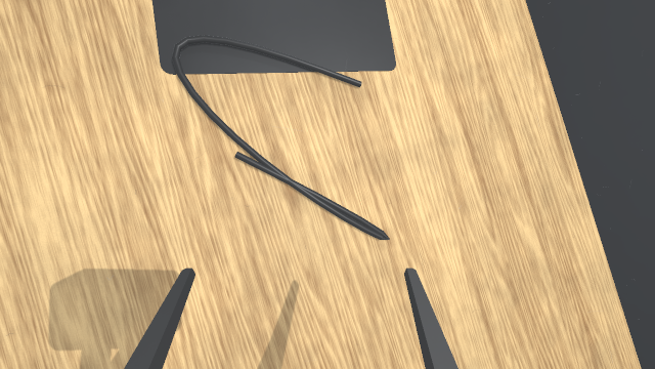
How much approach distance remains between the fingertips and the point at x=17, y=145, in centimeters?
10.2 cm forward.
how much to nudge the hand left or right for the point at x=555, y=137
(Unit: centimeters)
30.7 cm to the right, approximately.
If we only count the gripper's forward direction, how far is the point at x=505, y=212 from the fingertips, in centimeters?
It's 14.1 cm.
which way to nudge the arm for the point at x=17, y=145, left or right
Should be left.
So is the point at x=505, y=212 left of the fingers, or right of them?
Confirmed: right.
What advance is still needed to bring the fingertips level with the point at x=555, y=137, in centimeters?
I'd say 22.7 cm.
